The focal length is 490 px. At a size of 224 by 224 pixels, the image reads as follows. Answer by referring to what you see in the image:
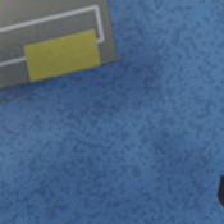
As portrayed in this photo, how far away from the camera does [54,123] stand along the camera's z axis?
0.796 ft

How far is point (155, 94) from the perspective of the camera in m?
0.253

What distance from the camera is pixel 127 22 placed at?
0.244 meters

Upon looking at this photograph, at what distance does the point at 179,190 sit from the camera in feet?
0.869
